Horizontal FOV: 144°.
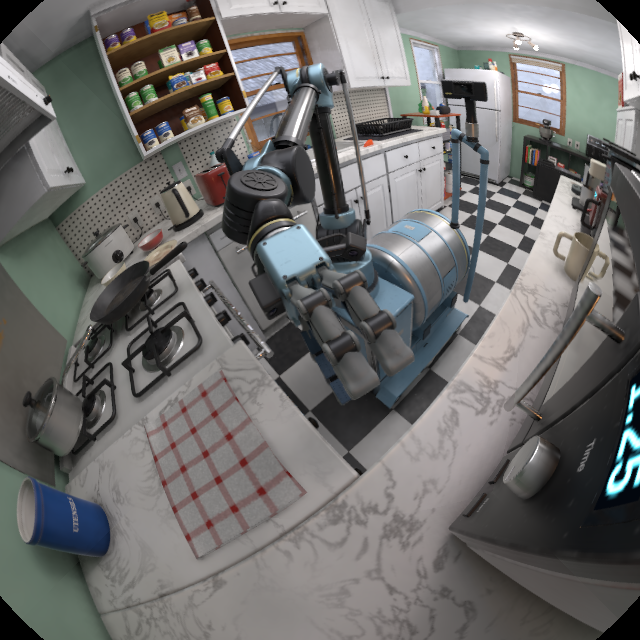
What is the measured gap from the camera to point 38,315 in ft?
1.705

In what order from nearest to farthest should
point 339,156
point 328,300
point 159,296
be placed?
point 328,300 → point 159,296 → point 339,156

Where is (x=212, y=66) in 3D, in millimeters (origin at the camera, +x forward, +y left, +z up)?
(801, 586, 1383)

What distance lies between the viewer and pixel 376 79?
1344 millimetres

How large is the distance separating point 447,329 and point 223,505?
1265 mm

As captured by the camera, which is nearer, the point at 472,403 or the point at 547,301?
the point at 472,403

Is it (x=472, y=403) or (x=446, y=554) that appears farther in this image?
(x=472, y=403)

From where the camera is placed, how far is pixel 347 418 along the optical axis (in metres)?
1.210

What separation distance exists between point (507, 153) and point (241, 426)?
14.231ft

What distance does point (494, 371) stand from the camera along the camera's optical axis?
30.8cm

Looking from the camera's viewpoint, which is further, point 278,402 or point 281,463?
point 278,402

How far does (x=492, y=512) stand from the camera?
12.7cm

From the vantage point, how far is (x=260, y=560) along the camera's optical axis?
211 millimetres

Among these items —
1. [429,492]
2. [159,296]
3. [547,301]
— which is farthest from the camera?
[159,296]

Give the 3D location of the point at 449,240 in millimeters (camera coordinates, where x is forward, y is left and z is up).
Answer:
(946, -548, 336)

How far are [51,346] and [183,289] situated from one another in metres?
0.595

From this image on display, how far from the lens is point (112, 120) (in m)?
0.791

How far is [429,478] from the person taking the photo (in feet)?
0.803

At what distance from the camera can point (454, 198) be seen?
0.863 meters

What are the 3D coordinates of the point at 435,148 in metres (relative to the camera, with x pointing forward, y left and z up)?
(1.752, -1.032, 1.532)

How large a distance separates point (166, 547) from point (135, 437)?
0.223m

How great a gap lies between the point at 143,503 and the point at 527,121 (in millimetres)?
4814

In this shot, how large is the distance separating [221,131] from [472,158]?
3.206m
